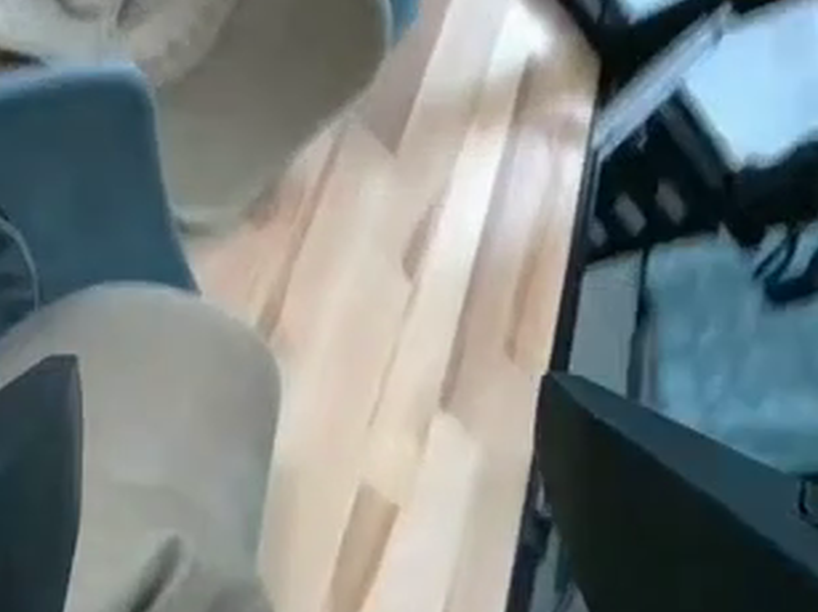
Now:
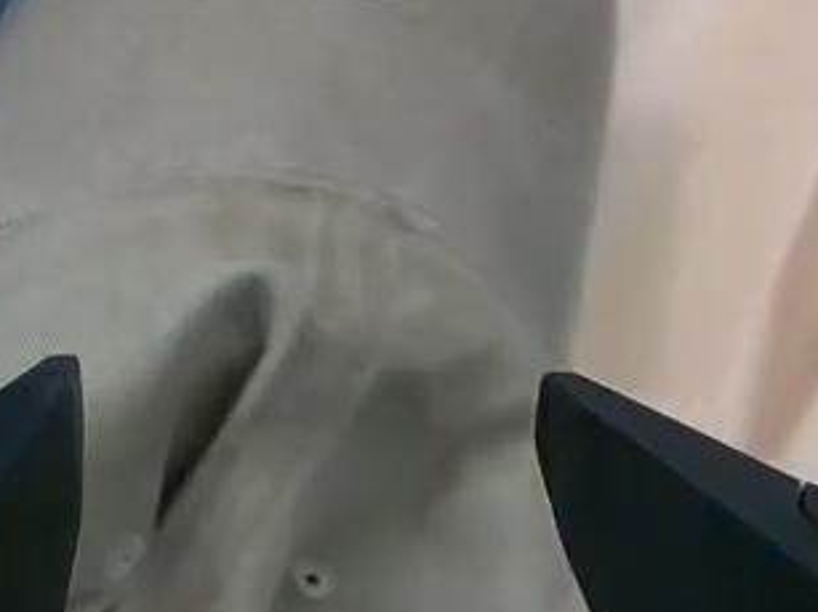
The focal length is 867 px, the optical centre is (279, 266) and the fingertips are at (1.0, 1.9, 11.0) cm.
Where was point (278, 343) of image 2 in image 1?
[182, 572]
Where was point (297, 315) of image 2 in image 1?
[191, 558]
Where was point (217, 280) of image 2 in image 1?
[159, 534]
